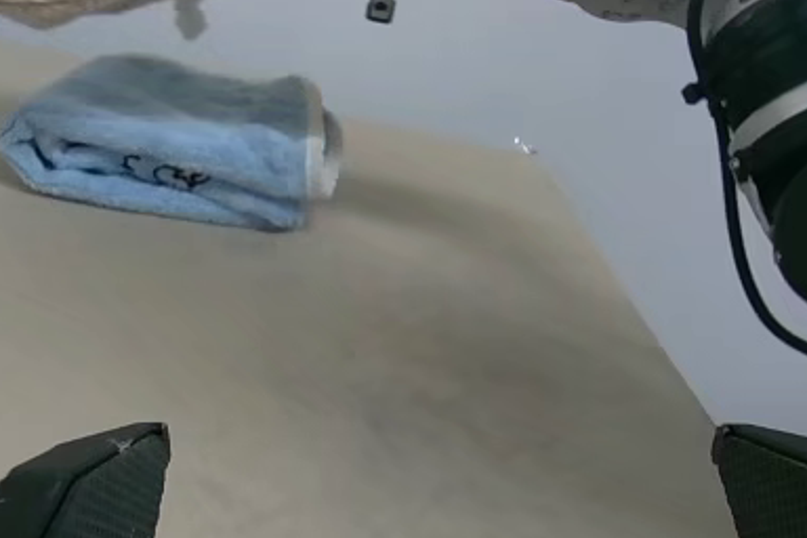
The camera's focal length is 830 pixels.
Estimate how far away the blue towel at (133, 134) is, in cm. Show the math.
Real size ~ 16.4 cm
Endpoints: (10, 118), (339, 161)
Size in the image = sqrt((339 - 10)**2 + (161 - 118)**2) = 332 px
Depth = focal length * real size / size in the image = 830 * 16.4 / 332 = 41.0 cm
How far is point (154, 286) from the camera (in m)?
0.343
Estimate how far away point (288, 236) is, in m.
0.423
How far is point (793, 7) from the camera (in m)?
0.291
